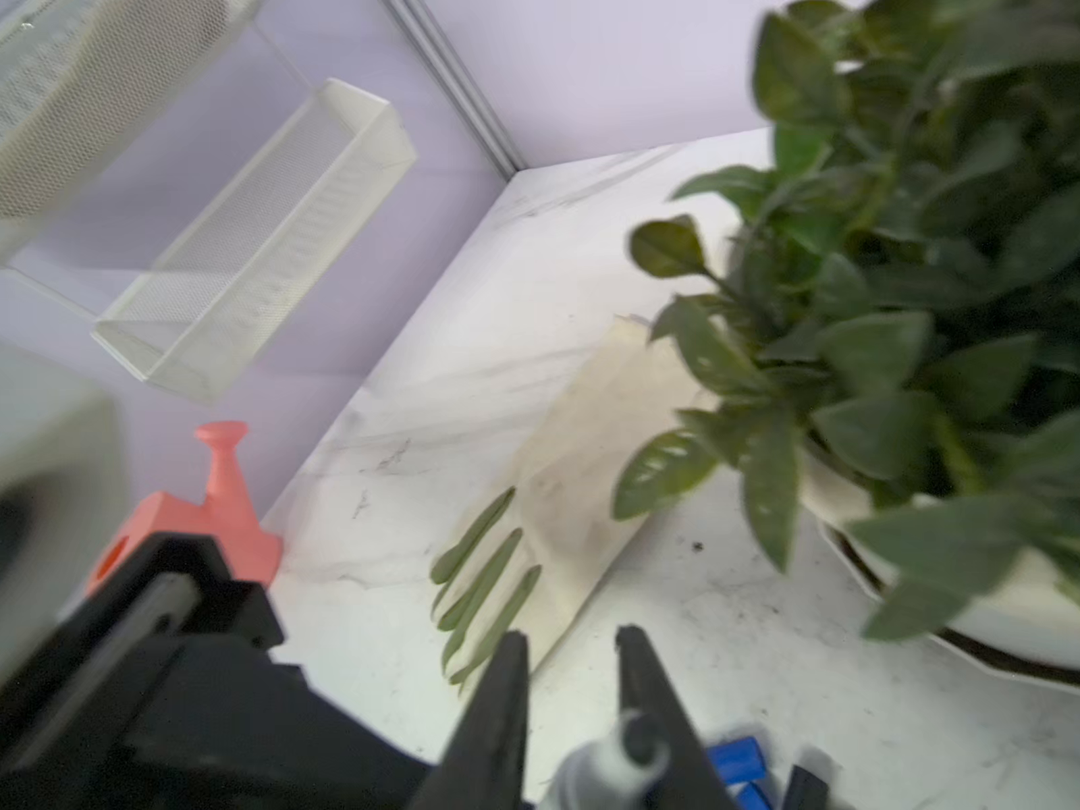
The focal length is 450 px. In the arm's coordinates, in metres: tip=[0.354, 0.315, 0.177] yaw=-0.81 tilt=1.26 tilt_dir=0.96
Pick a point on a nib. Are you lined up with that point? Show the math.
Nib: pixel (619, 761)
Spot straight below the gripper: (755, 738)
Error right in the picture ≈ 0.020 m (measured in the arm's xy plane; from this camera angle, the point appears left of the landing spot)
Error up in the picture ≈ -0.019 m
Picture right, in the arm's axes = (cos(yaw), sin(yaw)) = (cos(-0.81), sin(-0.81)) = (0.689, -0.724)
Picture up, in the arm's axes = (-sin(yaw), cos(yaw)) = (0.724, 0.689)
Move = error right · picture right + error up · picture up = 0.020 · (0.689, -0.724) + (-0.019) · (0.724, 0.689) = (0.000, -0.028) m
Target = tip + move = (0.354, 0.315) + (0.000, -0.028) = (0.354, 0.287) m
Distance to move = √(0.000² + (-0.028)²) = 0.028 m
Lined up (within 0.02 m)? 0.028 ≥ 0.02, so no
